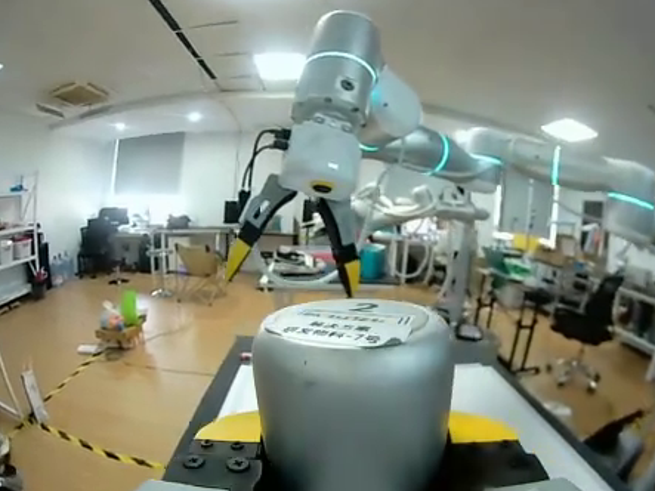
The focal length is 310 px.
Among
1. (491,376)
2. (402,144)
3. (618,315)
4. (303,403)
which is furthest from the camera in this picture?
(618,315)

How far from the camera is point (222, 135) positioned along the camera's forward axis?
4.95m

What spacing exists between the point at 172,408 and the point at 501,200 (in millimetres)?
5104

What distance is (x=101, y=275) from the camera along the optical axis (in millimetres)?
4292

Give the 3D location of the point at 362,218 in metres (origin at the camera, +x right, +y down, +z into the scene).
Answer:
(0.191, -0.149, 1.692)

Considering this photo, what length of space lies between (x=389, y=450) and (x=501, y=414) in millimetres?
567

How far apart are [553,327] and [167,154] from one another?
577.6 centimetres

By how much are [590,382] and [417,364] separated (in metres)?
2.71

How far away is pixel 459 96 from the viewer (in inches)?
128.68

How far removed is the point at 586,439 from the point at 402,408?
4.454 feet

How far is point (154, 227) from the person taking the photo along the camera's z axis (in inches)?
183.26

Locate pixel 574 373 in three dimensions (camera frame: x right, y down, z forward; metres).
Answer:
(1.997, 1.003, 1.802)

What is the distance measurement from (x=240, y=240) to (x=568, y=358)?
3.10m

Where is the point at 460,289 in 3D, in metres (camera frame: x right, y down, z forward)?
(1.025, 0.327, 2.251)

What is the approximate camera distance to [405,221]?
5.380 ft

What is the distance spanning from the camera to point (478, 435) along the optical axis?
0.242 feet

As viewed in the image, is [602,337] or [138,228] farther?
[138,228]

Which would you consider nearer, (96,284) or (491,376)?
(491,376)

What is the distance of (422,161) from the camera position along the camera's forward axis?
23.03 inches

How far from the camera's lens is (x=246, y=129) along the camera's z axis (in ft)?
16.52

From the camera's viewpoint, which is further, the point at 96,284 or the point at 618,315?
the point at 96,284

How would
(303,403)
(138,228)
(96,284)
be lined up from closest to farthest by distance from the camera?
(303,403)
(96,284)
(138,228)

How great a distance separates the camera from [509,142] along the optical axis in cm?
63.2
